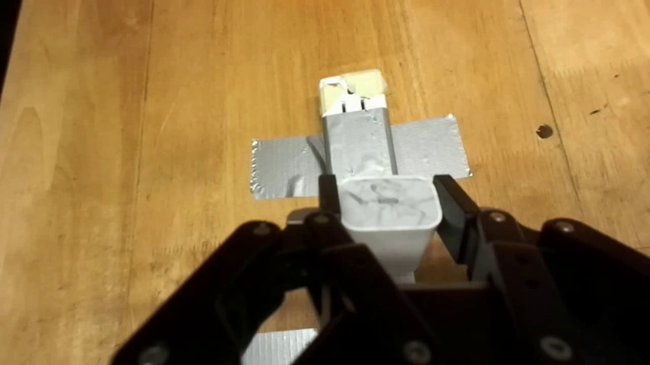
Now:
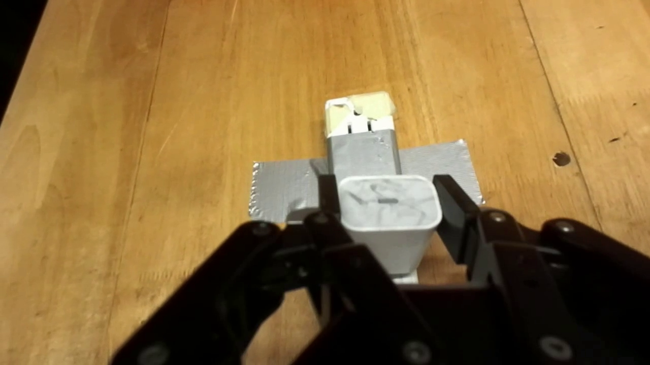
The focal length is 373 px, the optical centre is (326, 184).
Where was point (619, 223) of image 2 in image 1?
[595, 191]
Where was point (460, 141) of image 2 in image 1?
[449, 115]
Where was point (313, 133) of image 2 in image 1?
[308, 110]
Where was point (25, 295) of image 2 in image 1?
[46, 271]
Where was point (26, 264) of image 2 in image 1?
[43, 243]
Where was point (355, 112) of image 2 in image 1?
[349, 91]
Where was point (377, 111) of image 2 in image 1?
[369, 90]
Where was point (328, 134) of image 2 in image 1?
[323, 113]
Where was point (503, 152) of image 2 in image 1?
[490, 126]
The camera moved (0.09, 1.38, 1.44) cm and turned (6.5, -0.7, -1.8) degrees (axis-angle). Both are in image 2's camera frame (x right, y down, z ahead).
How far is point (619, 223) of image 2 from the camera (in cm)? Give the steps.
Same point in image 1: (595, 191)
Lens distortion: small
With the camera's turn undone = (595, 191) rotated by (-6.5, 0.7, 1.8) degrees = (604, 243)
Shift in y = 243 - 223 = 20 px
Pixels from centre = 243 - 184 = 59 px
Depth = (focal length * move down - pixels from centre * move ahead) / shift = (373 * 1.38 - 59 * 1.44) / 20 = (514.74 - 84.96) / 20 = 429.78 / 20 = 21.5 cm
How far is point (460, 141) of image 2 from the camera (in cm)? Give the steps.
Same point in image 1: (449, 115)
Lens distortion: small
With the camera's turn undone = (449, 115) rotated by (-6.5, 0.7, 1.8) degrees = (454, 162)
Shift in y = 162 - 141 = 21 px
Pixels from centre = 162 - 184 = -22 px
Depth = (focal length * move down - pixels from centre * move ahead) / shift = (373 * 1.38 - (-22) * 1.44) / 21 = (514.74 - (-31.68)) / 21 = 546.42 / 21 = 26.0 cm
